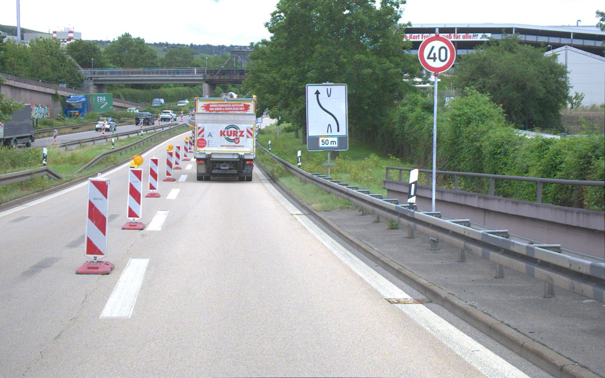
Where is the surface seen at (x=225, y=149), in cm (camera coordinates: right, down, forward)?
(-306, -144, 4391)

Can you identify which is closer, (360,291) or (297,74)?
(360,291)

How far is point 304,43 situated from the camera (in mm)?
62286

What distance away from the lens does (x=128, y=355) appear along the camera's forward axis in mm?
8797

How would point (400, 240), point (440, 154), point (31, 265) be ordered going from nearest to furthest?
point (31, 265) < point (400, 240) < point (440, 154)

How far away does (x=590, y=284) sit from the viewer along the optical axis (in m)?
9.08

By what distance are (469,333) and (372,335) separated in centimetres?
96

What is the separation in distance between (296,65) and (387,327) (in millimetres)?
62845

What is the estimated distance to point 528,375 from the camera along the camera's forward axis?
8083mm

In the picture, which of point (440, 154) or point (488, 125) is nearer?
point (488, 125)

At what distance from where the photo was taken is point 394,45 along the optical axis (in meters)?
60.3

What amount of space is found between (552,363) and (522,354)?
0.78 meters

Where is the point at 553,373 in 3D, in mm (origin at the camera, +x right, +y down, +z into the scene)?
(1873, 1382, 7993)

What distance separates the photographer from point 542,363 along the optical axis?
8340 mm

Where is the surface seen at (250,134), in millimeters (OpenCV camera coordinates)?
(-2025, -2065, 44144)

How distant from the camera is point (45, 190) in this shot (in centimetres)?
3428

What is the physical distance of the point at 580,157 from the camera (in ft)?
74.7

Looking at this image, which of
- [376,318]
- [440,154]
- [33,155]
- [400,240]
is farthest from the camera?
[33,155]

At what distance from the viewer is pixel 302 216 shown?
1076 inches

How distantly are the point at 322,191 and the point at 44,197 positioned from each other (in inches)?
339

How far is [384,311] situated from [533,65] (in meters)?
57.6

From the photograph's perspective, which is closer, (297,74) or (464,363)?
(464,363)

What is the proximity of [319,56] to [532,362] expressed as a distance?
5644 centimetres
